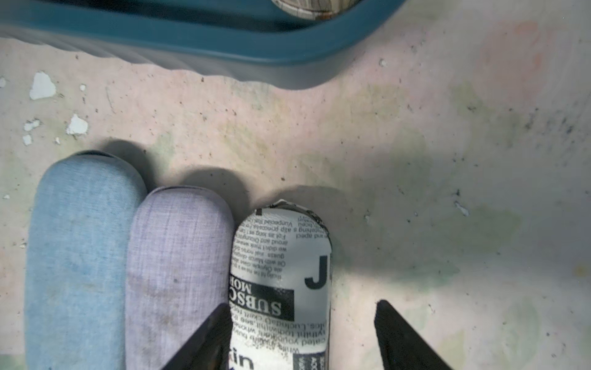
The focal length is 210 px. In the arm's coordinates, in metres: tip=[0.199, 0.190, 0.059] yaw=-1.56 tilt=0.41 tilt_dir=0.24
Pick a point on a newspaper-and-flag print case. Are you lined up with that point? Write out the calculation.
Newspaper-and-flag print case: pixel (281, 272)
Going straight down, the gripper lands at: (299, 296)
Offset right in the picture ≈ -0.009 m
Offset up in the picture ≈ 0.011 m
Picture right, in the arm's axes = (cos(yaw), sin(yaw)) = (cos(-1.56), sin(-1.56)) = (0.011, -1.000)
Picture up, in the arm's axes = (-sin(yaw), cos(yaw)) = (1.000, 0.011)
Move = offset right * picture right + offset up * picture up = -0.009 * (0.011, -1.000) + 0.011 * (1.000, 0.011) = (0.011, 0.009) m
New position = tip + move = (0.199, 0.190) + (0.011, 0.009) = (0.210, 0.199) m
Distance to move = sqrt(0.011^2 + 0.009^2) = 0.014 m
Lined up (within 0.02 m)? 0.014 < 0.02, so yes
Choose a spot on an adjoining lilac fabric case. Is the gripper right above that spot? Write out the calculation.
Adjoining lilac fabric case: pixel (178, 256)
Going straight down, the gripper lands at: (299, 296)
Offset right in the picture ≈ -0.068 m
Offset up in the picture ≈ 0.014 m
Picture right, in the arm's axes = (cos(yaw), sin(yaw)) = (cos(-1.56), sin(-1.56)) = (0.011, -1.000)
Picture up, in the arm's axes = (-sin(yaw), cos(yaw)) = (1.000, 0.011)
Move = offset right * picture right + offset up * picture up = -0.068 * (0.011, -1.000) + 0.014 * (1.000, 0.011) = (0.013, 0.068) m
New position = tip + move = (0.199, 0.190) + (0.013, 0.068) = (0.212, 0.258) m
Distance to move = sqrt(0.013^2 + 0.068^2) = 0.069 m
Lined up (within 0.02 m)? 0.069 >= 0.02, so no
